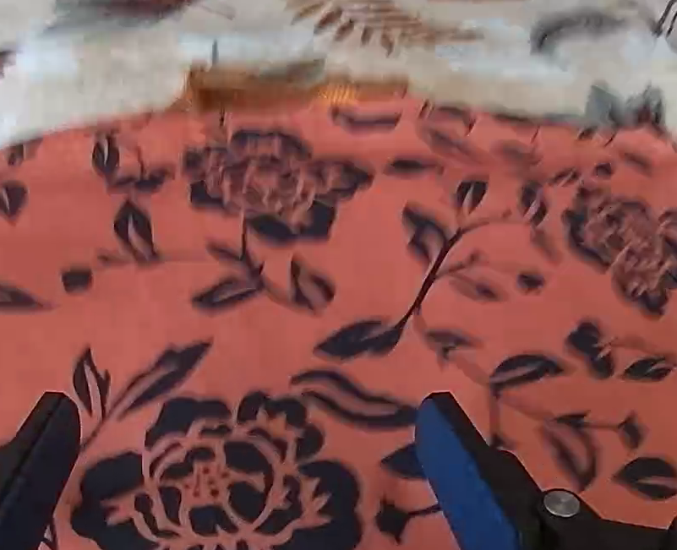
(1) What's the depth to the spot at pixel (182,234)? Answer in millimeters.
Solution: 182 millimeters
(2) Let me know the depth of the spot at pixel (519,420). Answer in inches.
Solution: 6.0 inches
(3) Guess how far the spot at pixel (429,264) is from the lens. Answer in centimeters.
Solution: 19.0 centimeters
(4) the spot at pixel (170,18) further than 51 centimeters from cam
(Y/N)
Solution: N
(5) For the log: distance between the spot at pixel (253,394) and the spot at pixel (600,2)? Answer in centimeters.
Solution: 61.2 centimeters
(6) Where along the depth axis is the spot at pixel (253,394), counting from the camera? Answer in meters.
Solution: 0.148 meters
